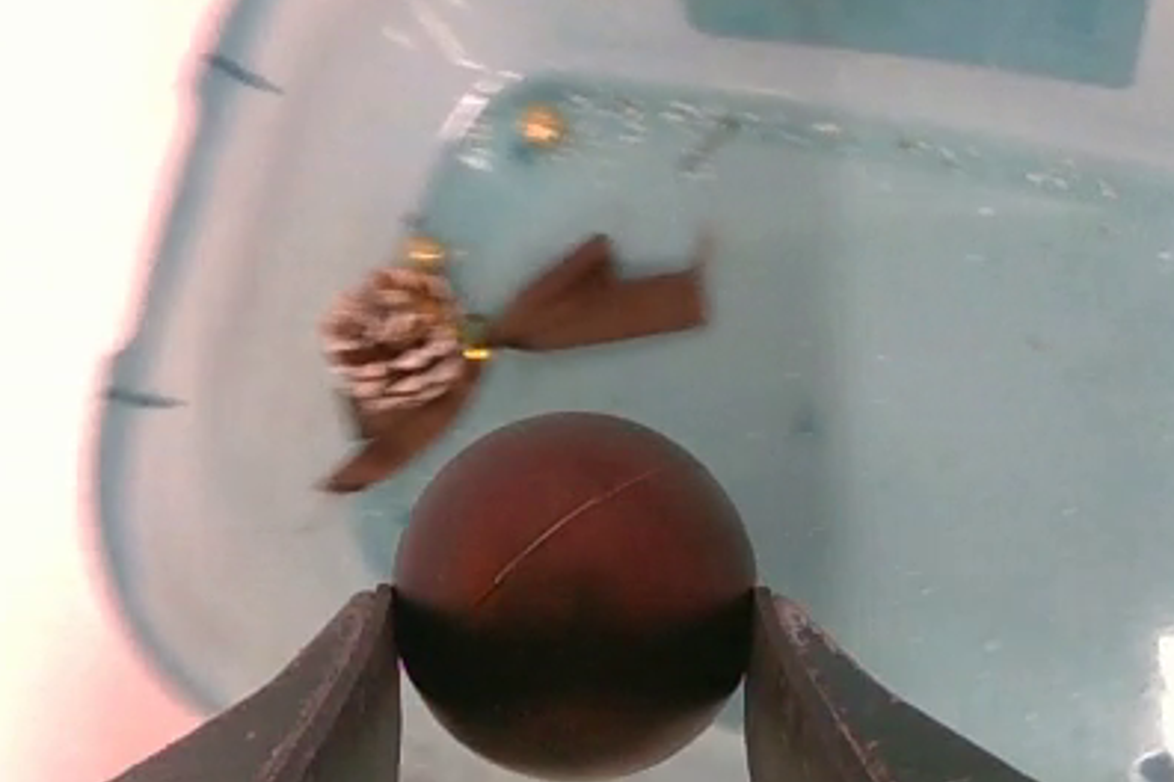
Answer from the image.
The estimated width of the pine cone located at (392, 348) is 1.6 in.
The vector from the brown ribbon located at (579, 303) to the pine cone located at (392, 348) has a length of 2.4 in.
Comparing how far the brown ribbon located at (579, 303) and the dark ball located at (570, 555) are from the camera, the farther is the brown ribbon.
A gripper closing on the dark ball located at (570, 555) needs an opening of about 1.7 in.
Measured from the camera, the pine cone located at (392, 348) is 14.2 in away.
